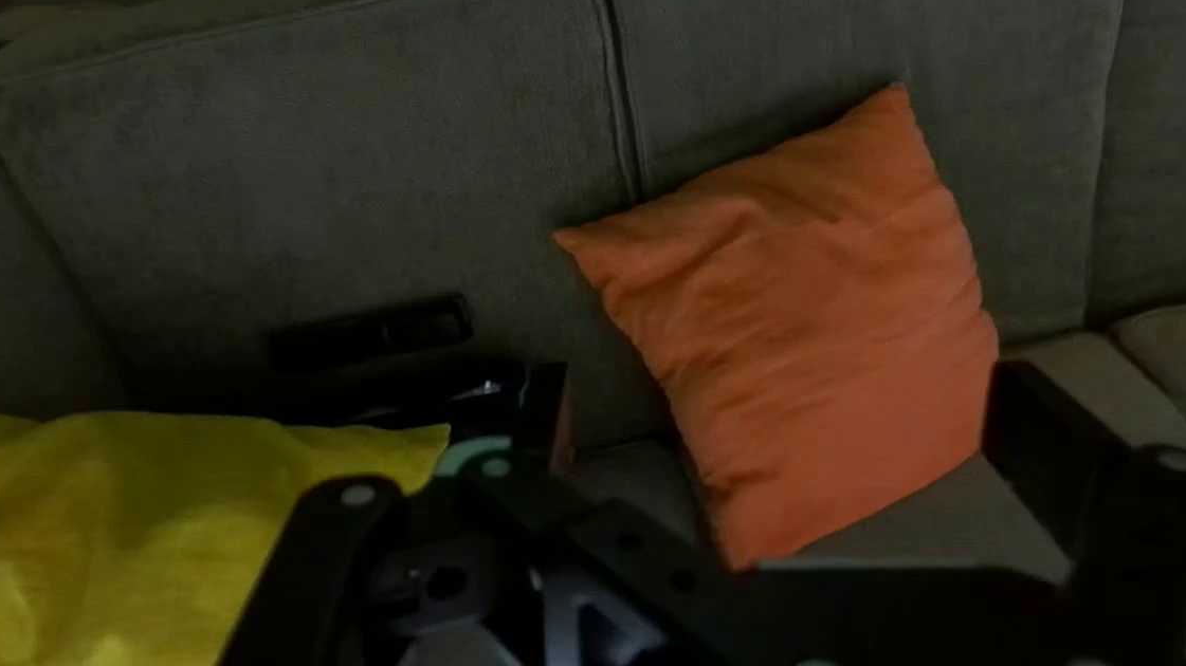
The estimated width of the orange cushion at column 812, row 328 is 0.364 m.
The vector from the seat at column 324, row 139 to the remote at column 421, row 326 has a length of 0.209 m.
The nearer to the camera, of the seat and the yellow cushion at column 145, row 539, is the yellow cushion.
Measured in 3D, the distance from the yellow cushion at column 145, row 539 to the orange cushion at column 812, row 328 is 0.592 m.
